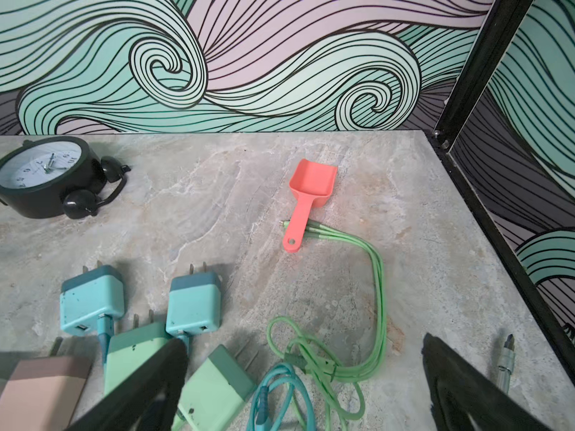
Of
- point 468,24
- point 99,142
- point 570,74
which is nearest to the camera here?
point 570,74

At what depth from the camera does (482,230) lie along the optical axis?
11.30 inches

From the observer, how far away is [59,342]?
0.219m

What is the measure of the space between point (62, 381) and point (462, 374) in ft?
0.843

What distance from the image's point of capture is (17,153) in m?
0.330

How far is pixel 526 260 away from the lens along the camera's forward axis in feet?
0.989

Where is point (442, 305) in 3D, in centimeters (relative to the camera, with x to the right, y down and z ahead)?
(15.6, 8.4, 23.4)

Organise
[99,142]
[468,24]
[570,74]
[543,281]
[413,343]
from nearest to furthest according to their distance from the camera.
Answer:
1. [413,343]
2. [570,74]
3. [543,281]
4. [468,24]
5. [99,142]

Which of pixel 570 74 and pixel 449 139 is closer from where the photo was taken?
pixel 570 74

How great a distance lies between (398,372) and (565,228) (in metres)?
0.335

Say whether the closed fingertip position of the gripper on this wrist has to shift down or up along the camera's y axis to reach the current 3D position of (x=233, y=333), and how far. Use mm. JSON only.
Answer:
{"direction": "down", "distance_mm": 52}

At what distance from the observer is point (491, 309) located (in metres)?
0.229

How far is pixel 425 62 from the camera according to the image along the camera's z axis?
368 mm

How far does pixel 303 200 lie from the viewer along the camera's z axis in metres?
0.280

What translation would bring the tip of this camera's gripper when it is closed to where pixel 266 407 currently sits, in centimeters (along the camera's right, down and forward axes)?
(-2.0, 8.6, 9.2)

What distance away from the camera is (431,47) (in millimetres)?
352

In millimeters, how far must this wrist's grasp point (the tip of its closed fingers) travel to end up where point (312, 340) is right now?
135

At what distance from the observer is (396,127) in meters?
0.447

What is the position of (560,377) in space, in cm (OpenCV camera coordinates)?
(23.2, 13.0, 19.3)

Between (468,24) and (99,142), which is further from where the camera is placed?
(99,142)

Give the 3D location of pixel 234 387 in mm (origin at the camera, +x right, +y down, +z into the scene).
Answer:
(-38, 120, 185)

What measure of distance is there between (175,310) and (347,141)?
12.93 inches

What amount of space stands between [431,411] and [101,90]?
53.5 cm

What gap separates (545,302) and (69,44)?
0.708 metres

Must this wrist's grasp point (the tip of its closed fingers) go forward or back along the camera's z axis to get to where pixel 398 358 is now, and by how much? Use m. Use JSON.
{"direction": "back", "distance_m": 0.017}

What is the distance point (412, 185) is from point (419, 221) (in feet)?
0.197

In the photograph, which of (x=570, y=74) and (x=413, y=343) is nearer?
(x=413, y=343)
